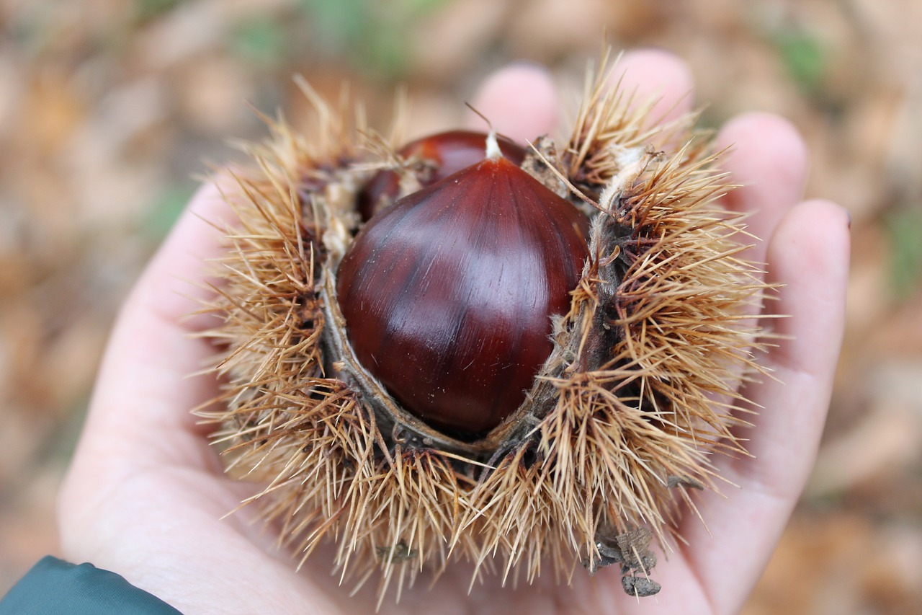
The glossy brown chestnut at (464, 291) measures 3.4 centimetres across.
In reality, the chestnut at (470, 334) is 7.3 centimetres wide.
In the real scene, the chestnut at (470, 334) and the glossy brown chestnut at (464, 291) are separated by 0.6 centimetres, point to point.
